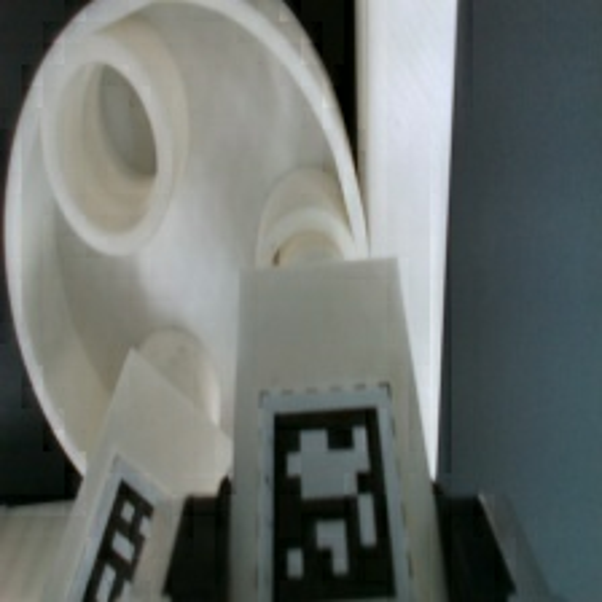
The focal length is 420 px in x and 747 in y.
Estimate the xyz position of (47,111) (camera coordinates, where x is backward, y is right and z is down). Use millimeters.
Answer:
(-105, -64, -26)

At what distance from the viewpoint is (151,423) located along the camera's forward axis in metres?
0.123

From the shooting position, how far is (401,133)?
106 millimetres

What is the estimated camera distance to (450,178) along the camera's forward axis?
13.9 cm

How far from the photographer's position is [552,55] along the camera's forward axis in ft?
0.424

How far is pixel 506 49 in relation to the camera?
0.128 metres

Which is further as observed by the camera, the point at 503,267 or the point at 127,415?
the point at 503,267

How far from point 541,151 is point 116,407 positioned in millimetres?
136

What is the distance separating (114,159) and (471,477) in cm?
14.9

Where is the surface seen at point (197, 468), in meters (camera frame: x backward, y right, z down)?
(-0.126, -0.032, 0.029)

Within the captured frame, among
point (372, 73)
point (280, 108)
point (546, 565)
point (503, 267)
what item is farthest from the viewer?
point (546, 565)

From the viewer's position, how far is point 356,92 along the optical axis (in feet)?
0.417

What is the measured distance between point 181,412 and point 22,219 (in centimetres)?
5.2

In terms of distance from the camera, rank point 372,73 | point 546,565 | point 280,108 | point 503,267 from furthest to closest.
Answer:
1. point 546,565
2. point 503,267
3. point 280,108
4. point 372,73

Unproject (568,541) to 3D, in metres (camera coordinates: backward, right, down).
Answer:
(-0.185, 0.115, 0.060)

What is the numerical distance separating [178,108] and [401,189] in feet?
0.205

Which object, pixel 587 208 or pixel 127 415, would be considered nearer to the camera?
pixel 127 415

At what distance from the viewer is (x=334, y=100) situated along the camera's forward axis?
12.3 centimetres

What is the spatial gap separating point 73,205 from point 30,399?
7.6 cm

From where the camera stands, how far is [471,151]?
137 mm

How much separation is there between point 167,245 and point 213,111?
0.098 ft

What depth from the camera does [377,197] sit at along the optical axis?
0.111 m

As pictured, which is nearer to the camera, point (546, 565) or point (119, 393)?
point (119, 393)
